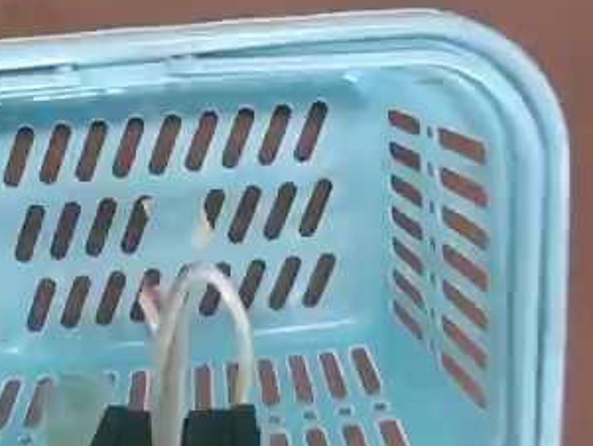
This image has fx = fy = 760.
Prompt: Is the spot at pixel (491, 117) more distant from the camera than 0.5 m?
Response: no

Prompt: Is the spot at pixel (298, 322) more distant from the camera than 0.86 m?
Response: no

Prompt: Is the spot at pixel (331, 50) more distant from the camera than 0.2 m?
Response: yes

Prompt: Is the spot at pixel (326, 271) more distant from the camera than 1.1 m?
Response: no

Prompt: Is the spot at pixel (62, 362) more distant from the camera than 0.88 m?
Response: no

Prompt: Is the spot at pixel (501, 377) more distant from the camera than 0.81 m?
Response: no

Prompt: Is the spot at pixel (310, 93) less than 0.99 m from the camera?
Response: yes

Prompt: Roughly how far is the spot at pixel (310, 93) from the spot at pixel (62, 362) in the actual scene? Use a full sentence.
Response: The spot at pixel (62, 362) lies at a distance from the spot at pixel (310, 93) of about 0.23 m.

